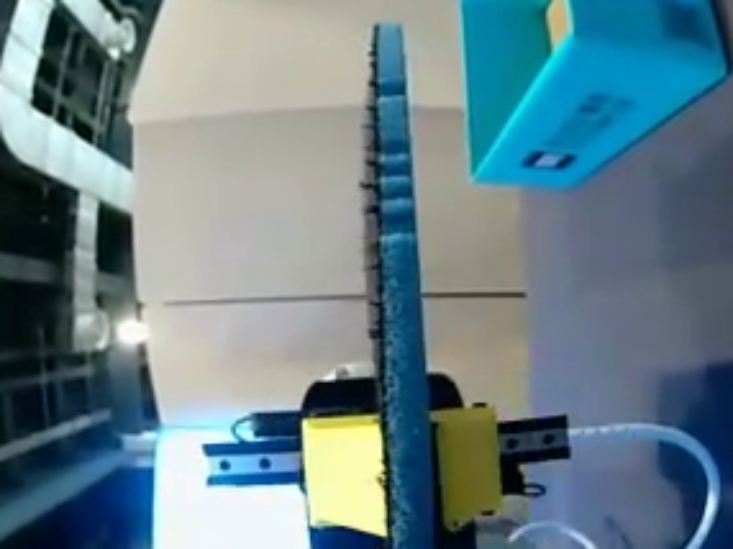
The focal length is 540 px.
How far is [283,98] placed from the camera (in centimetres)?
181.1

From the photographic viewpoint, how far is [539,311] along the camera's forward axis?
2.722 ft

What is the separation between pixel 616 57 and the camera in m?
0.353

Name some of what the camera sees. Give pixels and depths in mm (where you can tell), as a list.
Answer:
- cyan shoebox (585, 11): 335 mm
- insole (401, 288)

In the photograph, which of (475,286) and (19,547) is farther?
(19,547)

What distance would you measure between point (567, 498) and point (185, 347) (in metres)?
1.607

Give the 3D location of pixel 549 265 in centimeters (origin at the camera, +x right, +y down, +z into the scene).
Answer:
(27.5, -1.8, 78.4)

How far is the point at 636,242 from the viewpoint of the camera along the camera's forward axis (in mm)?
514

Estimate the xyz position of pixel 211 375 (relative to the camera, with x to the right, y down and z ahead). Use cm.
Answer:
(-59.4, 37.0, 197.1)

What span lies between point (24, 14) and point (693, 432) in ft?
19.924

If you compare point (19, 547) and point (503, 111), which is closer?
point (503, 111)

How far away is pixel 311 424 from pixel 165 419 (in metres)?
2.101

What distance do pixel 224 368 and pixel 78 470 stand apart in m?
5.051

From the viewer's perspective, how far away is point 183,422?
1.998 meters

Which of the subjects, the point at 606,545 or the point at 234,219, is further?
the point at 234,219

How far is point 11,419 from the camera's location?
483.6 centimetres

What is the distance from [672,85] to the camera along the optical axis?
0.378 metres

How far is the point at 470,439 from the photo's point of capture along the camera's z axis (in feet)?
0.449
